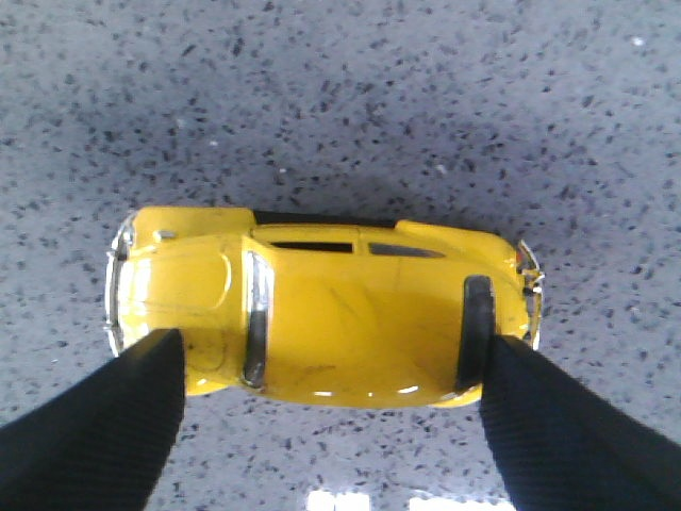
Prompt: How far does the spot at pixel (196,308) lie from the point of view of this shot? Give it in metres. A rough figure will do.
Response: Approximately 0.11 m.

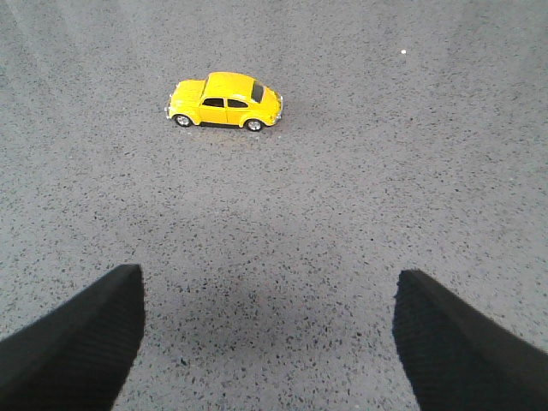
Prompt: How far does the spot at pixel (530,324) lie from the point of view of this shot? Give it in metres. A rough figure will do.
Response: Approximately 0.29 m.

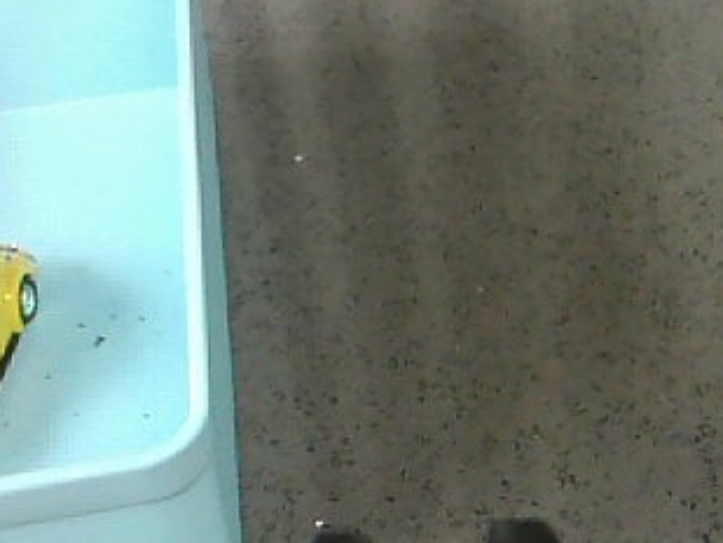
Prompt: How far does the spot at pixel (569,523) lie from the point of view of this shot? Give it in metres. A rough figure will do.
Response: Approximately 0.34 m.

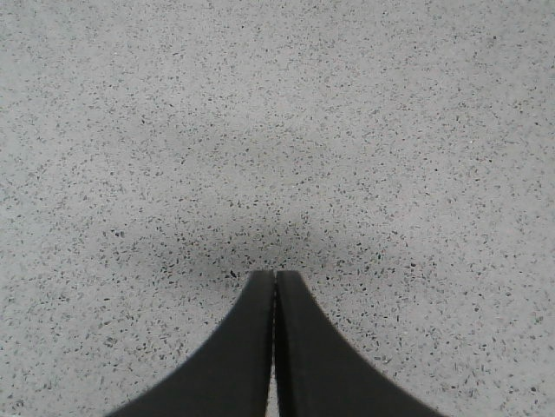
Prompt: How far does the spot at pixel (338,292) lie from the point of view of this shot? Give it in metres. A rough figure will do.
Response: Approximately 0.28 m.

